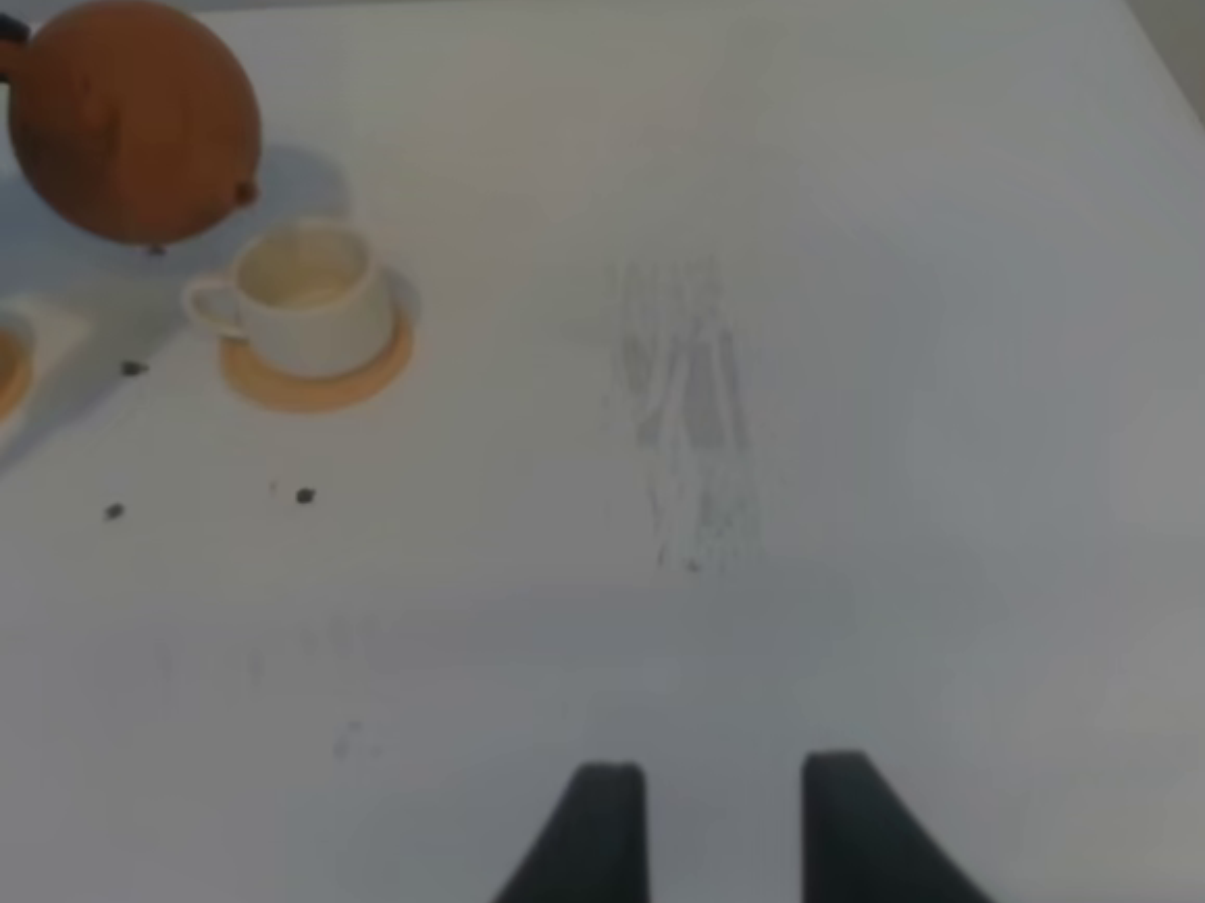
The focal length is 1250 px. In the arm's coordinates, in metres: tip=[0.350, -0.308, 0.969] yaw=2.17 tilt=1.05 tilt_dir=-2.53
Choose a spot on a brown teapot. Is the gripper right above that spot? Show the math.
Brown teapot: pixel (132, 102)
Going straight down, the gripper lands: below the picture
Error right in the picture ≈ -0.175 m
Error up in the picture ≈ 0.301 m
Picture right, in the arm's axes = (cos(yaw), sin(yaw)) = (cos(2.17), sin(2.17)) = (-0.564, 0.826)
Picture up, in the arm's axes = (-sin(yaw), cos(yaw)) = (-0.826, -0.564)
Move = error right × picture right + error up × picture up = -0.175 × (-0.564, 0.826) + 0.301 × (-0.826, -0.564) = (-0.150, -0.314) m
New position = tip + move = (0.350, -0.308) + (-0.150, -0.314) = (0.200, -0.622) m
Distance to move = √((-0.150)² + (-0.314)²) = 0.348 m
Lined up (within 0.02 m)? 0.348 ≥ 0.02, so no
